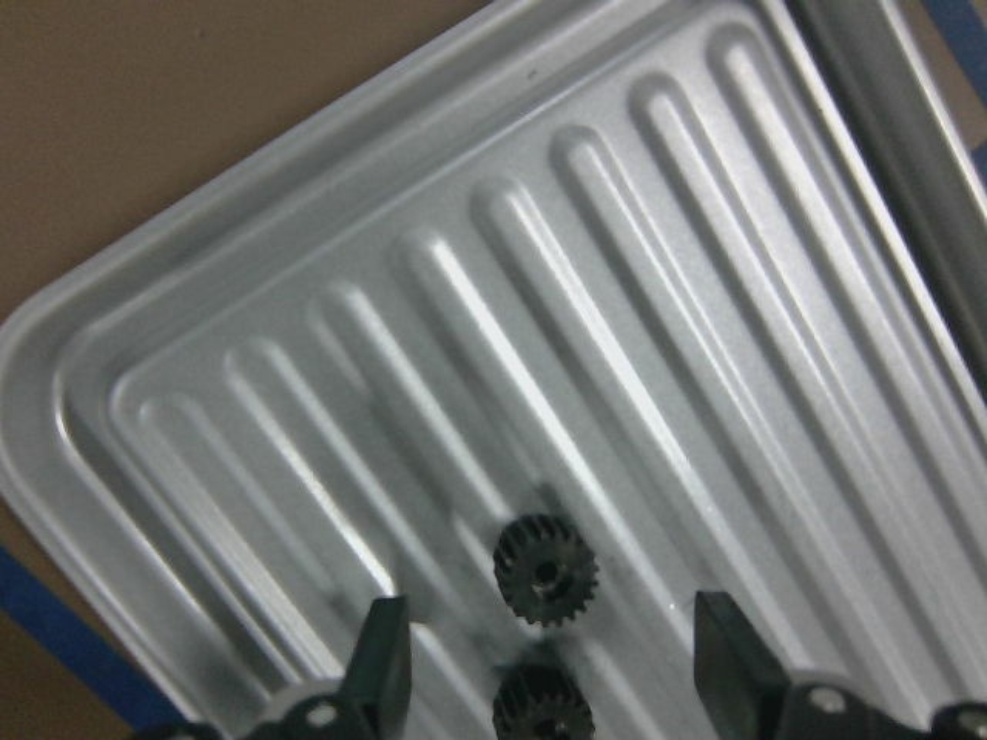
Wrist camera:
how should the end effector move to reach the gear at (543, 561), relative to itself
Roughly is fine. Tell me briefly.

0.00 meters left, 0.02 meters up and 0.01 meters back.

